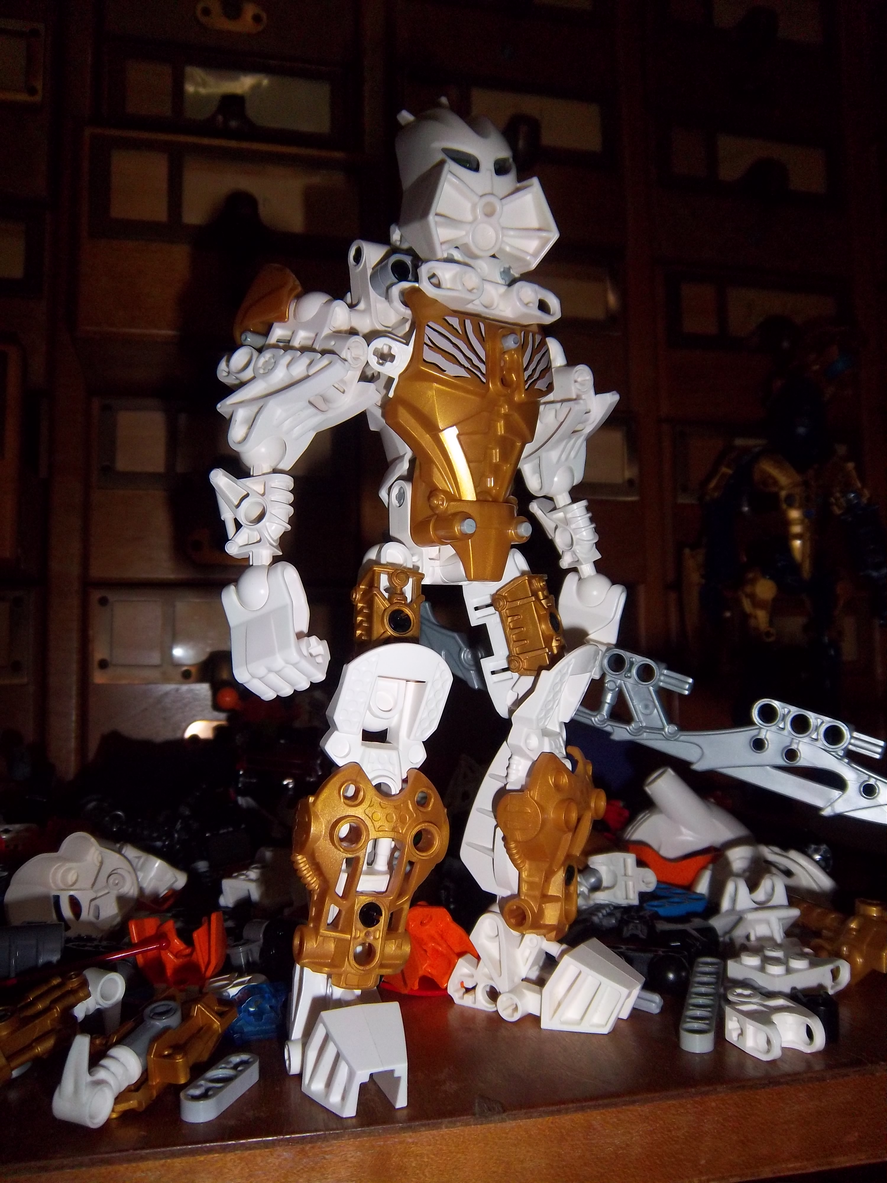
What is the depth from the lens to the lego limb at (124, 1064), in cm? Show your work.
Edges: (165, 999), (72, 1122)
Physical span across the view ≈ 3.0 cm
Apparent span = √((165 − 72)² + (1122 − 999)²) = 154 px
Focal length ≈ 960 px
Depth = focal length × physical span / apparent span = 960 × 3.0 / 154 = 18.7 cm
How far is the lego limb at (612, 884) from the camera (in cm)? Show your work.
Edges: (578, 880), (657, 880)
Physical span across the view ≈ 2.3 cm
Apparent span = 657 − 578 = 79 px
Depth = focal length × physical span / apparent span = 960 × 2.3 / 79 = 27.9 cm
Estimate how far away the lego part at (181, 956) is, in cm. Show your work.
Edges: (132, 943), (227, 943)
Physical span across the view ≈ 2.4 cm
Apparent span = 227 − 132 = 95 px
Depth = focal length × physical span / apparent span = 960 × 2.4 / 95 = 24.3 cm
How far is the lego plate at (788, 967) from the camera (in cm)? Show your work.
Edges: (726, 966), (850, 966)
Physical span across the view ≈ 3.1 cm
Apparent span = 850 − 726 = 124 px
Depth = focal length × physical span / apparent span = 960 × 3.1 / 124 = 24.0 cm
